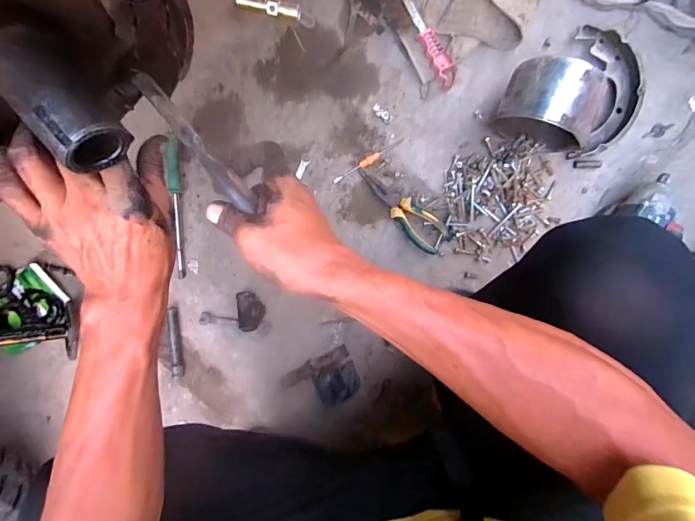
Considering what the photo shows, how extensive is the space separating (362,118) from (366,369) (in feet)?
1.47

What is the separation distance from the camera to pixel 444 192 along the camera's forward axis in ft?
2.09

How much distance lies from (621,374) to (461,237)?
429mm

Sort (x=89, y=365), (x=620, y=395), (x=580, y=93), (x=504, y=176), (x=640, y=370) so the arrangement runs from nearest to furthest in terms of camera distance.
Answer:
1. (x=620, y=395)
2. (x=640, y=370)
3. (x=89, y=365)
4. (x=580, y=93)
5. (x=504, y=176)

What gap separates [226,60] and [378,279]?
0.55 meters

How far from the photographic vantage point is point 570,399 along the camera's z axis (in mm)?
231

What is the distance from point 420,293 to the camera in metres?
0.26

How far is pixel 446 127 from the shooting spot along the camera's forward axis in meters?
0.63

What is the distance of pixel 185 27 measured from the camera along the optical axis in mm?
281

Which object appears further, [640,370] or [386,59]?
[386,59]

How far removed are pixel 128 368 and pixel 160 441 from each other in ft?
0.27

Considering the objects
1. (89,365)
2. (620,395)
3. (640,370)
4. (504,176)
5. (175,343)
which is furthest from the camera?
(175,343)

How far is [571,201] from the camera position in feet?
2.11

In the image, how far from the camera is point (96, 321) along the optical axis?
30.2 centimetres

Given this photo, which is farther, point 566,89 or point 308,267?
point 566,89

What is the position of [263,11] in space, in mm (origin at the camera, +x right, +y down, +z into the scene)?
(-137, -406, 608)

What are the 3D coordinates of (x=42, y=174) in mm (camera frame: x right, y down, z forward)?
(-208, -59, 255)

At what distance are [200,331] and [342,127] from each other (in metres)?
0.45

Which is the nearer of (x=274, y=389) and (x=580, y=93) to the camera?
(x=580, y=93)

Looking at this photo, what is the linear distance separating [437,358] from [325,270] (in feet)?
0.33

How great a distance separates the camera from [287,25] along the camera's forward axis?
2.027 feet

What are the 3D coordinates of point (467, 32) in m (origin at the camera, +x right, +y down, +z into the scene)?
(0.189, -0.360, 0.590)

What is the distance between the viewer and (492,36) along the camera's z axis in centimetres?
59.2
